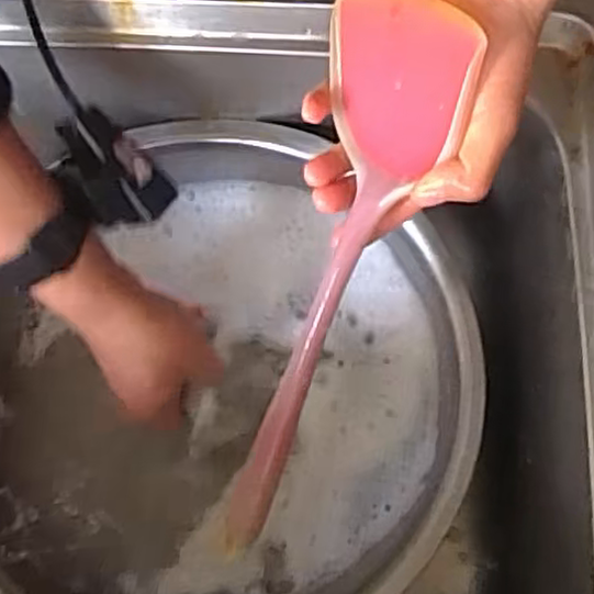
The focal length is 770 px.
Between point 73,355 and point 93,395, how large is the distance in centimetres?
3.3

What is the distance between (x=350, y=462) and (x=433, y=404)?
0.229 feet

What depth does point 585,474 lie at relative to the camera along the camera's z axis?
0.388 meters

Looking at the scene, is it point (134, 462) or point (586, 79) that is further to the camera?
point (134, 462)

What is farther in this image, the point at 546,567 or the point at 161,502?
the point at 161,502

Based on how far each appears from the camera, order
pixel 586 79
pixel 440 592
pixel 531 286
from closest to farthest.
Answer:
1. pixel 586 79
2. pixel 531 286
3. pixel 440 592

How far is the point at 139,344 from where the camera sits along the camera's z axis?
44.8cm

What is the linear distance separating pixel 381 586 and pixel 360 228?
8.21 inches

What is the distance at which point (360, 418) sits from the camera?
53.7 centimetres

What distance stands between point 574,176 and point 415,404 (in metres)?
0.190

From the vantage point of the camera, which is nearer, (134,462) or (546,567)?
(546,567)

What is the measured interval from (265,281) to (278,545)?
17.7cm

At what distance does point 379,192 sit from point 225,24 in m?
0.145

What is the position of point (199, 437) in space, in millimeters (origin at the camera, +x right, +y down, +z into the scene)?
(-62, 89, 505)

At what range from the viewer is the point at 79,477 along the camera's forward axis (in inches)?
20.97

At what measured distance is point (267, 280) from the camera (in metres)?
0.552

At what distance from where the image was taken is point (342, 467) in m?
0.534

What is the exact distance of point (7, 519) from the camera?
0.504 meters

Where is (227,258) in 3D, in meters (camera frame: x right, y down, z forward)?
(-0.049, -0.028, 0.561)

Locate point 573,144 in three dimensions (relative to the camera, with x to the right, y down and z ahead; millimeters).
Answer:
(155, -85, 421)

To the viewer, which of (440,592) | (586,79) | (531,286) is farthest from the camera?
(440,592)

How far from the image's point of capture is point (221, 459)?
553 millimetres

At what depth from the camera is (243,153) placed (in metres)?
0.609
